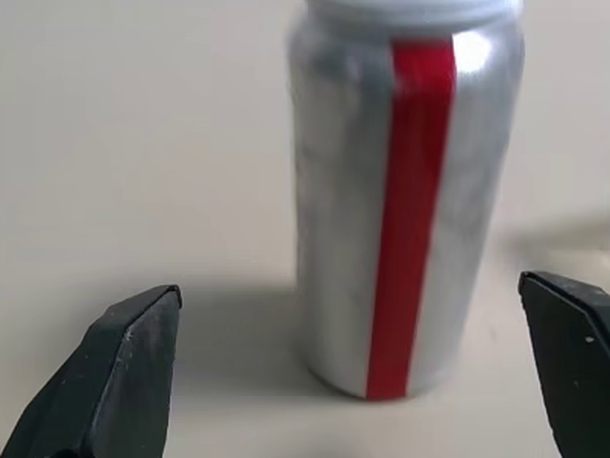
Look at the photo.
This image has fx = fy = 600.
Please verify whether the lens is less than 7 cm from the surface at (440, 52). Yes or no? no
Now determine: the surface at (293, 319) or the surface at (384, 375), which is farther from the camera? the surface at (293, 319)
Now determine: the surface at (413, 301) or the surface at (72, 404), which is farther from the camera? the surface at (413, 301)
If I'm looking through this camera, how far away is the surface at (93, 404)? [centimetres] about 8.3 cm
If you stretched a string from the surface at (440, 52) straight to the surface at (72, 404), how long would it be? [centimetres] about 9.4 cm
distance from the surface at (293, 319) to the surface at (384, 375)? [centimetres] about 4.9 cm
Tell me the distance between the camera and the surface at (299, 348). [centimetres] about 20.3 cm
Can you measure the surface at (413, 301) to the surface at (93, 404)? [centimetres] about 9.6 cm
